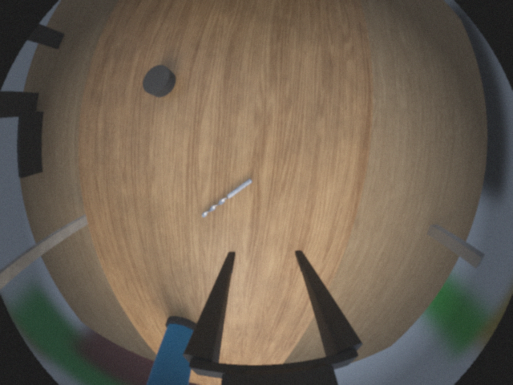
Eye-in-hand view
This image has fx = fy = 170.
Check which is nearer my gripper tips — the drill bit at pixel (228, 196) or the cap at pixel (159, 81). The nearer one: the drill bit.
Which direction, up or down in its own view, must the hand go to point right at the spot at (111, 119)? Up, in its own frame.
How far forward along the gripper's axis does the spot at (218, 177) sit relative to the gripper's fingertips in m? Around 0.060 meters to go.
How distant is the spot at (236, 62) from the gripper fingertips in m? About 0.230 meters.
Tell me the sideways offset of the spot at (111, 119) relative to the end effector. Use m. Around 0.234 meters left.
